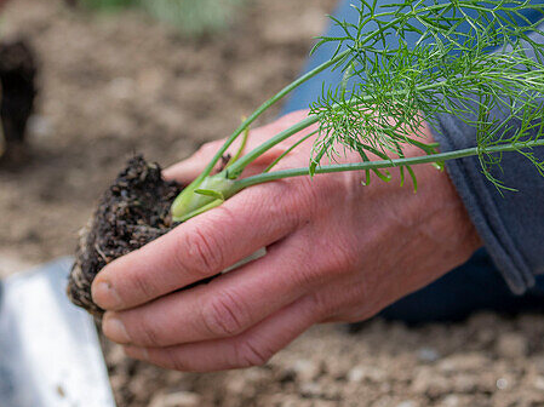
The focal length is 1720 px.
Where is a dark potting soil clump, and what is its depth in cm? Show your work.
Position in the image: (122, 224)
Opposite edges: (72, 302), (159, 168)
Size in pixels = √((159 - 72)² + (302 - 168)²) = 160 px
Real size ≈ 7.1 cm
Distance = focal length × real size / size in pixels = 1720 × 7.1 / 160 = 76.3 cm
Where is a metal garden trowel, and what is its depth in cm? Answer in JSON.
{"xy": [22, 305], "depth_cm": 89.7}
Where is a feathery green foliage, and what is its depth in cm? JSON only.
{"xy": [473, 87], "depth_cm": 70.7}
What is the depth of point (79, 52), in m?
1.195
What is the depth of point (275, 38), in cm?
120.8
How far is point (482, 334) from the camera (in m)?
0.932
